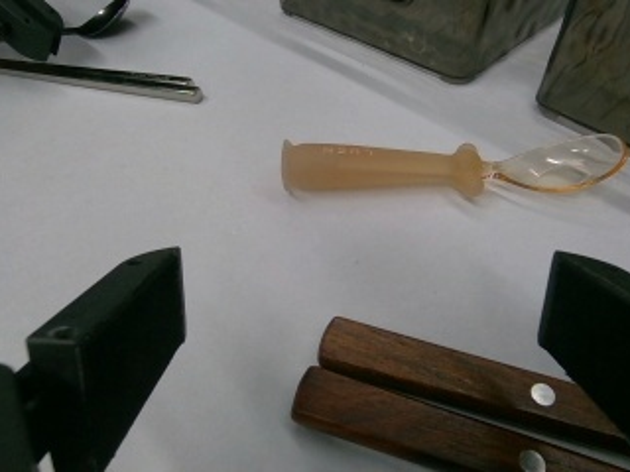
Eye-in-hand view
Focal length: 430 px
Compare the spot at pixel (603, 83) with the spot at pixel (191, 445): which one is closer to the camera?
spot at pixel (191, 445)

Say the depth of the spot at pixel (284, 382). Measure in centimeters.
13.0

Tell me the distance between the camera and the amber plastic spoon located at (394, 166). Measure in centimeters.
16.8

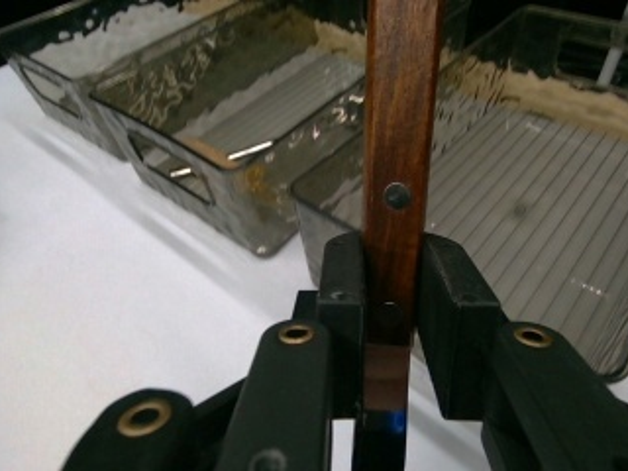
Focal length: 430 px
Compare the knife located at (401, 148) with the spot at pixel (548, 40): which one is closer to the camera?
knife located at (401, 148)

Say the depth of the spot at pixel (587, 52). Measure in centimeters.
29.7

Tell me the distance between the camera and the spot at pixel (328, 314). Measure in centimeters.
7.1

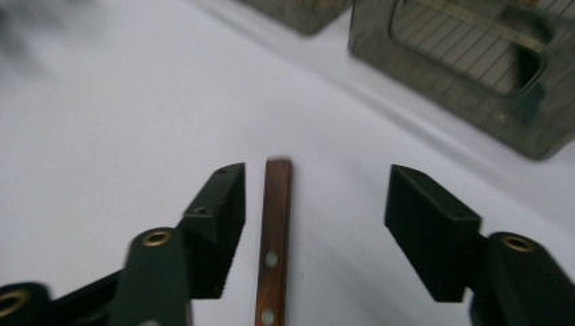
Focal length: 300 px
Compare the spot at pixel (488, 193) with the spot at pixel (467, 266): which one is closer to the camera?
spot at pixel (467, 266)

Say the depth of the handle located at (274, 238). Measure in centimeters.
15.5

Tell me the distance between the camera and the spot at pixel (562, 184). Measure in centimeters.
16.2

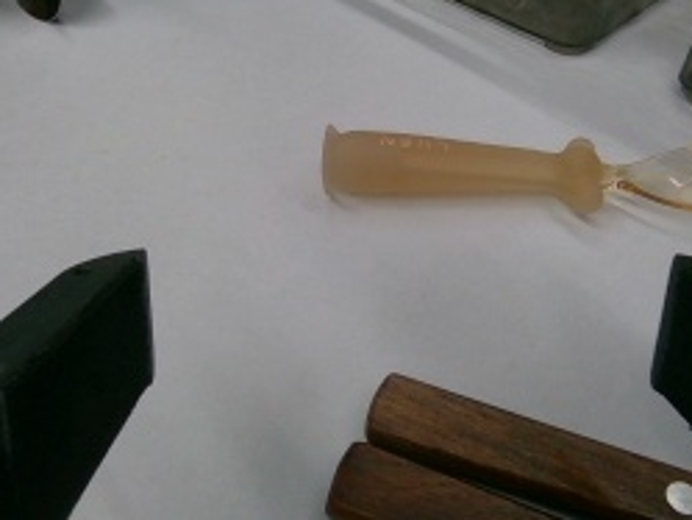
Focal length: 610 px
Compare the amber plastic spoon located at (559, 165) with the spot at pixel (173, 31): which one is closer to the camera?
amber plastic spoon located at (559, 165)

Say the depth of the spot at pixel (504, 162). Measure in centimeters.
17.1

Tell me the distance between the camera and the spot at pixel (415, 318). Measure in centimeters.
15.4

